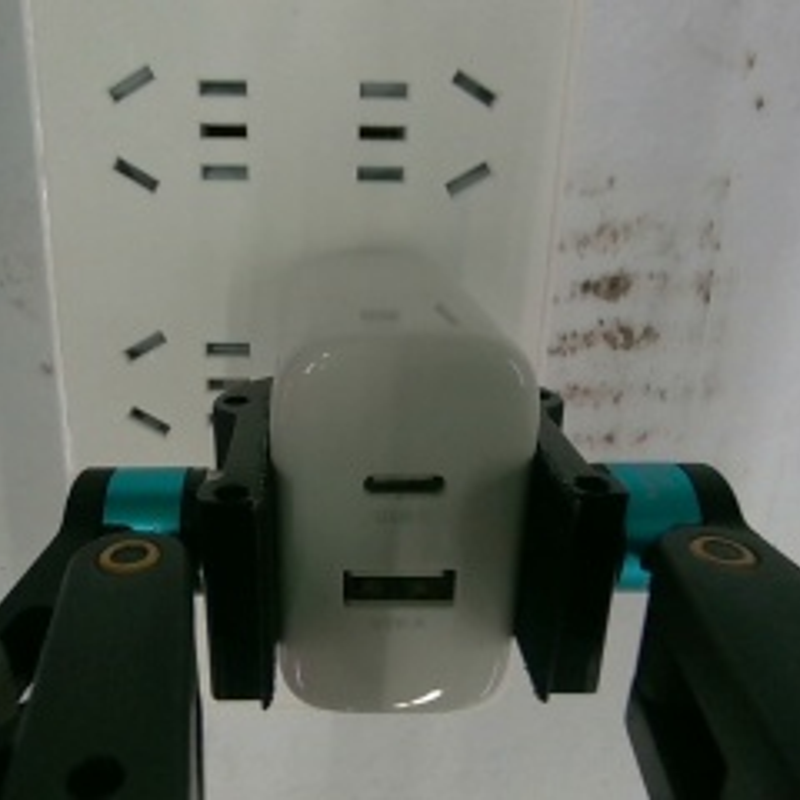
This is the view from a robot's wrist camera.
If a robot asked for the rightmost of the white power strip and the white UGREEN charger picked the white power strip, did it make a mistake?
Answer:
yes
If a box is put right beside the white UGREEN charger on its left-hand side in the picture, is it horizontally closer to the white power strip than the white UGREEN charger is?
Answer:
yes
